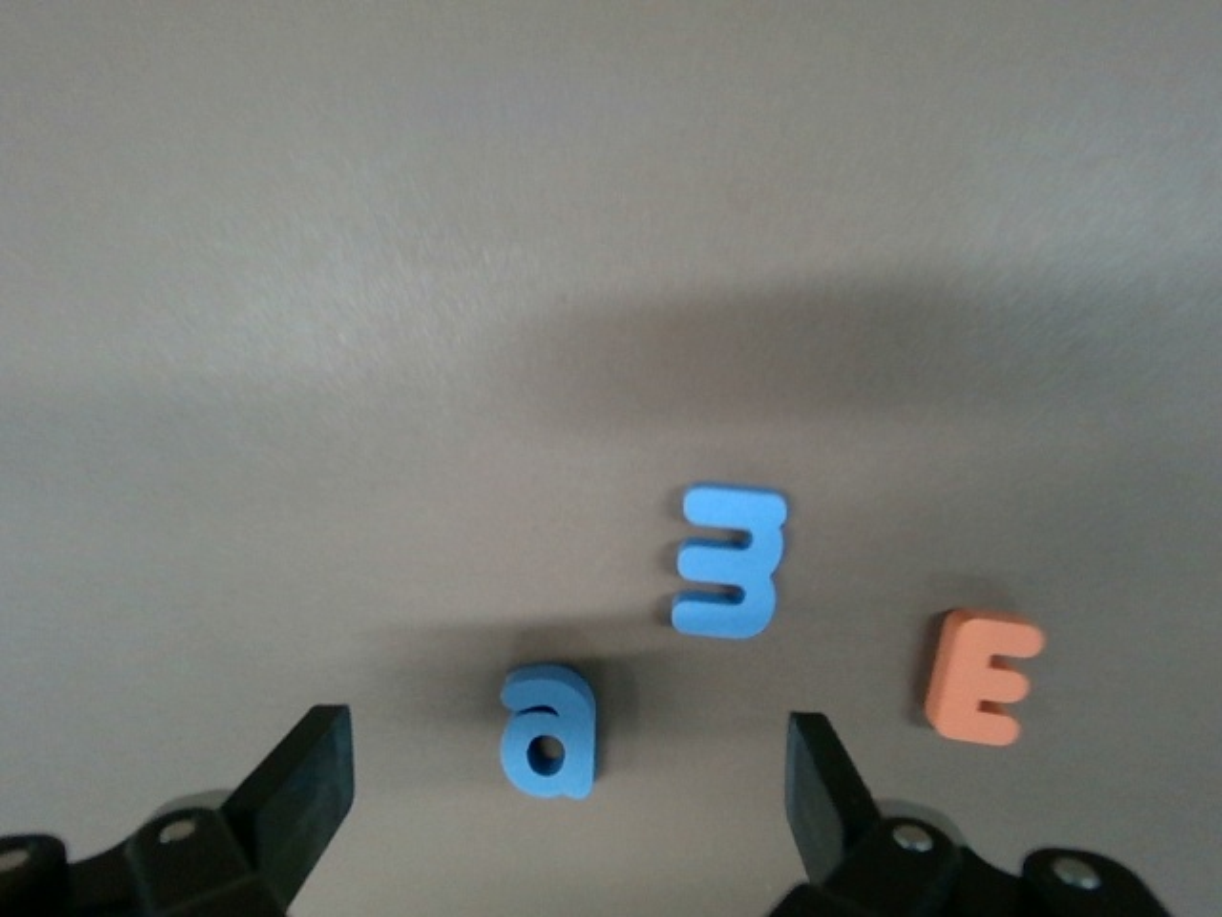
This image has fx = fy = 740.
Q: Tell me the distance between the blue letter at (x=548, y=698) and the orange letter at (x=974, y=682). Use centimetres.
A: 10.6 cm
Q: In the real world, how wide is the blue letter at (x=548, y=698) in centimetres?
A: 2.2 cm
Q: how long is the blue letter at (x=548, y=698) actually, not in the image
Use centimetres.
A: 3.4 cm
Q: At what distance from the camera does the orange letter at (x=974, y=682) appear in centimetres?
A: 18.3 cm
